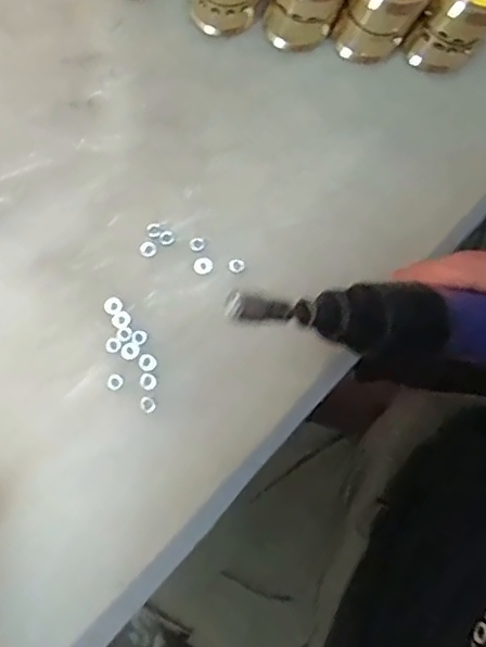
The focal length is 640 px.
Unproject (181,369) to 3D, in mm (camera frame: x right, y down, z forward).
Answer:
(-34, 22, 354)

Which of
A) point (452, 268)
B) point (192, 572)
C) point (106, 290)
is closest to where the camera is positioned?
point (452, 268)

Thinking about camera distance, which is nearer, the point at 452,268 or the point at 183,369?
the point at 452,268

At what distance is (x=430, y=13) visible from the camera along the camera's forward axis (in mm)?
335

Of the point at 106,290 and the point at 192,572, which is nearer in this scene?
the point at 106,290

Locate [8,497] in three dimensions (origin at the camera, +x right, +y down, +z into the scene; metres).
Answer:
(-0.123, 0.087, 0.349)

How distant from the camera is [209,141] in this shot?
359 mm

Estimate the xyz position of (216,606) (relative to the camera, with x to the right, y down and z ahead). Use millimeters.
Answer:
(-22, 191, 502)

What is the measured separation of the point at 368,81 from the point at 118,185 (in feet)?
0.533

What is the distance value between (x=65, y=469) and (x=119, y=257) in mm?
113

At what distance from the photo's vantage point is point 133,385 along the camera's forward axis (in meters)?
0.351

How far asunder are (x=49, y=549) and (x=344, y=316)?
195mm

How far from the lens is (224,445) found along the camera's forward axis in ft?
1.159

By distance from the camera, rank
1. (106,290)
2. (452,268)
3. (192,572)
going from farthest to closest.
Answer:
(192,572) → (106,290) → (452,268)

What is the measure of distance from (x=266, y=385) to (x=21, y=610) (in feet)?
0.536

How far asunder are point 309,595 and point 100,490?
0.733 ft

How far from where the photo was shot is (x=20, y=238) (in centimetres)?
34.9

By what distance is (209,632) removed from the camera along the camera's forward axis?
51.4cm

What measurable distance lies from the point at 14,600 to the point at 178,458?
10.5 cm

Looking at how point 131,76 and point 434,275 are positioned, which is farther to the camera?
point 131,76

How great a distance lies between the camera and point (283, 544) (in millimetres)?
514

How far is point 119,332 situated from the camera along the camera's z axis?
350 mm

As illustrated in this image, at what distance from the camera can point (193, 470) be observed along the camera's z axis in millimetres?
352
